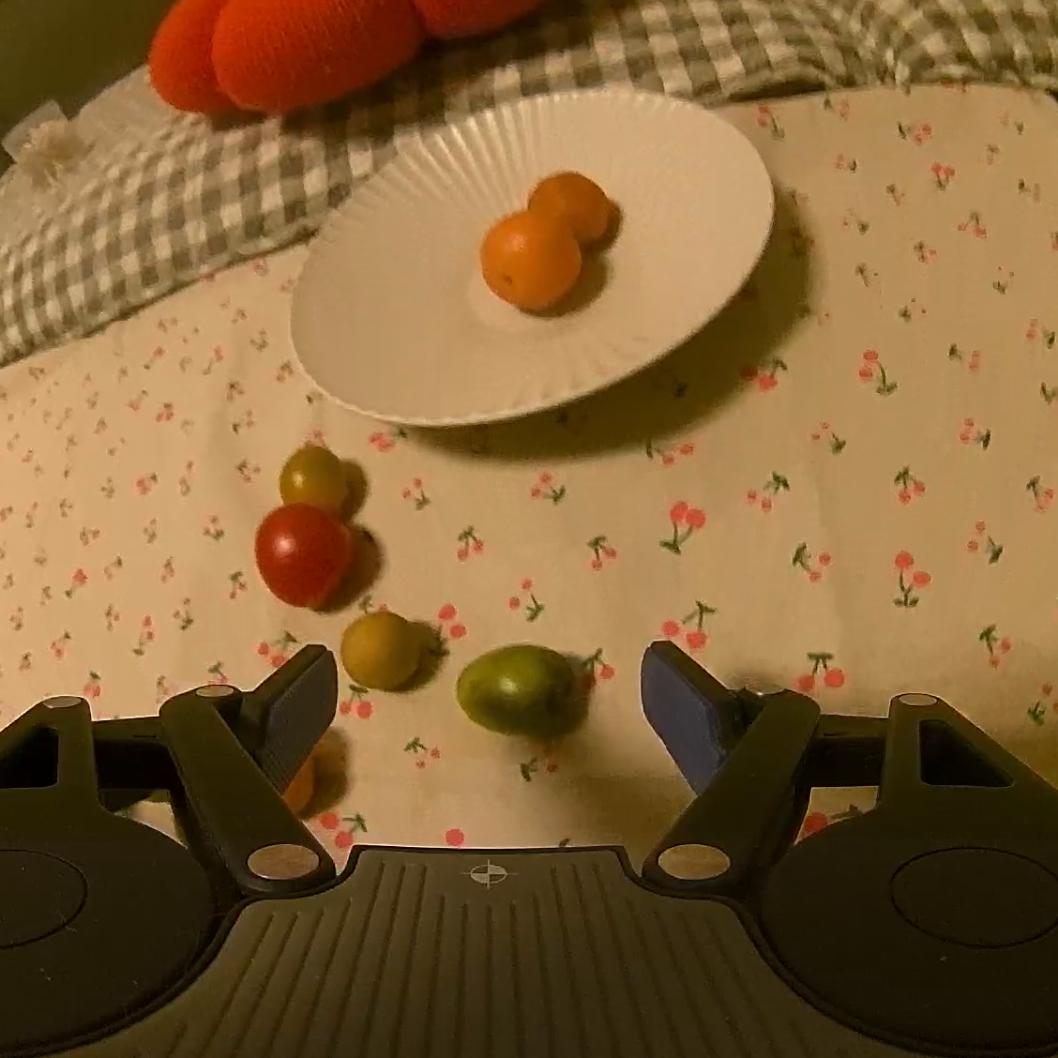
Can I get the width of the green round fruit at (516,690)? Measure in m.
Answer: Approx. 0.028 m.
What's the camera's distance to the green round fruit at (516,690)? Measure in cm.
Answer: Approx. 19.3 cm.
